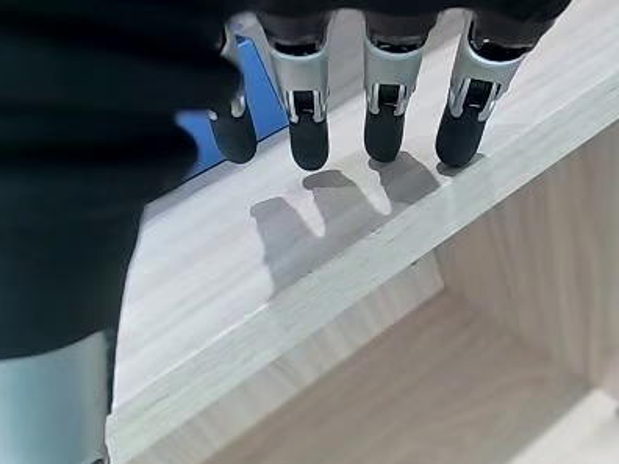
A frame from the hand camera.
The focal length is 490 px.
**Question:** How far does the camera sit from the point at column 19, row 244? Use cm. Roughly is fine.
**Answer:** Roughly 5 cm from the viewpoint.

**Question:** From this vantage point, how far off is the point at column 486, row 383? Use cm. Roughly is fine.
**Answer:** Depth: 51 cm.

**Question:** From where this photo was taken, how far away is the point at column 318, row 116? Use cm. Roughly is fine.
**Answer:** About 16 cm from the camera.

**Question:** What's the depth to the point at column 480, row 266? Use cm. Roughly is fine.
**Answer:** Maybe 51 cm.

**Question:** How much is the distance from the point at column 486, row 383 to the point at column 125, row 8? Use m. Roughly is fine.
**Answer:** approx 0.53 m

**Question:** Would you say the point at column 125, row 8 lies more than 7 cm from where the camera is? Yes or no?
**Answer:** No

